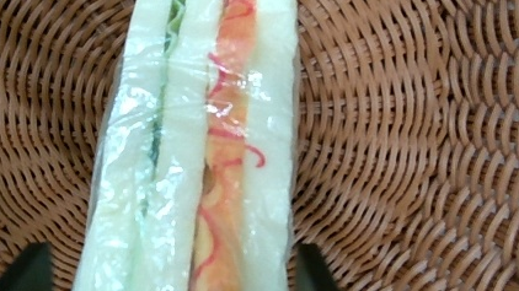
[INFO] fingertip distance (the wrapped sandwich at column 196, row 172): 2 in
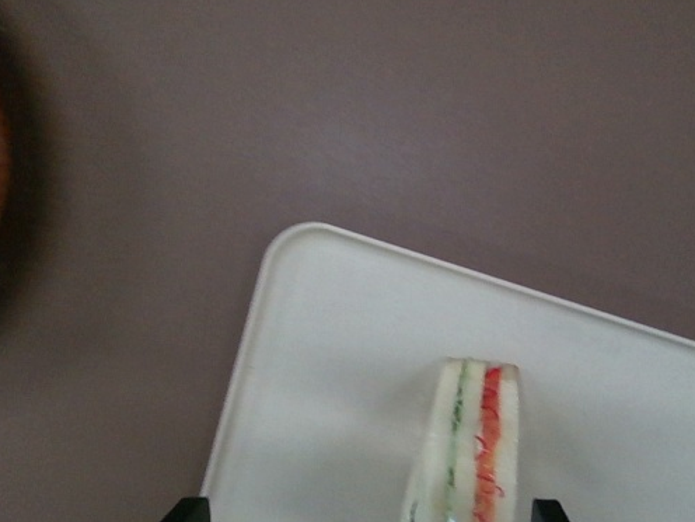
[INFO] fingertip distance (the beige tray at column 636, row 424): 10 in
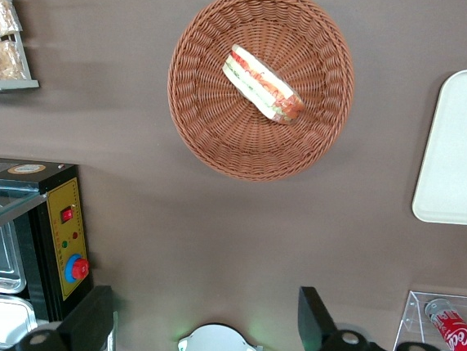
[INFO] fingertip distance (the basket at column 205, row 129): 17 in
